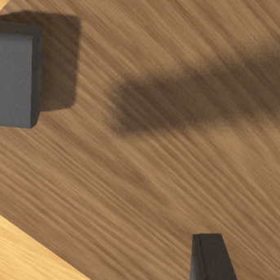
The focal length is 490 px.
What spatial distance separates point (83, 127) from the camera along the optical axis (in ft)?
0.719

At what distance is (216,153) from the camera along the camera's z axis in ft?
0.750

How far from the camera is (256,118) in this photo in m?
0.220

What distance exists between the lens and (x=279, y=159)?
0.231 meters

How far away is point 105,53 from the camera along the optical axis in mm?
202

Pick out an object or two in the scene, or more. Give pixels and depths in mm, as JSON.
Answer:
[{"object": "plug", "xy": [3, 73], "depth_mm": 186}]
